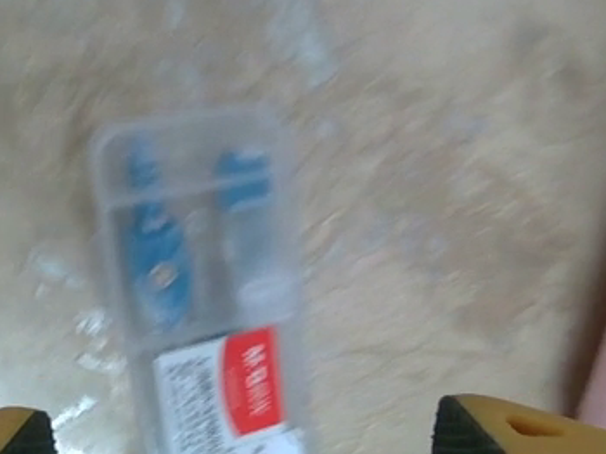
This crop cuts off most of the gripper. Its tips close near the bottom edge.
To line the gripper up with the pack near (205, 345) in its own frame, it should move 0.009m left and 0.022m down.
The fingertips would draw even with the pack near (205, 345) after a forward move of 0.048m.
